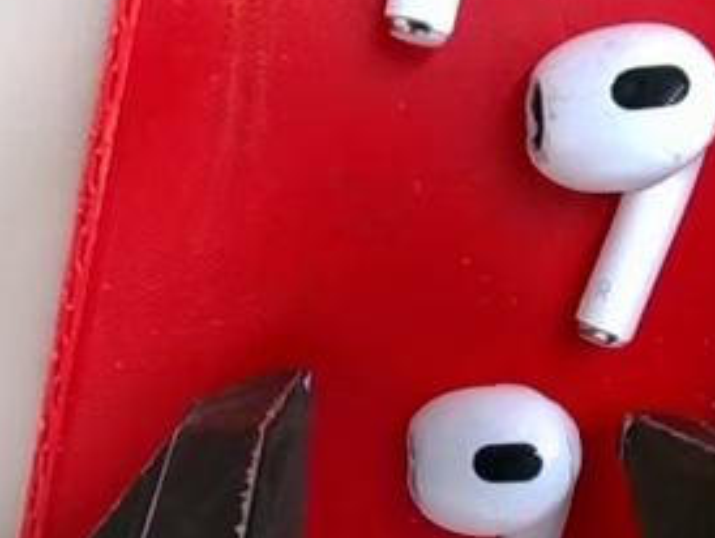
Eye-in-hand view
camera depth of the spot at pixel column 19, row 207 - 10.2 cm
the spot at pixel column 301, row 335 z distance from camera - 10.6 cm
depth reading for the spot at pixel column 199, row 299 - 10.3 cm
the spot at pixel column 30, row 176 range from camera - 10.1 cm
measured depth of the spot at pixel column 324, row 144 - 10.2 cm
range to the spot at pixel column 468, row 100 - 10.3 cm
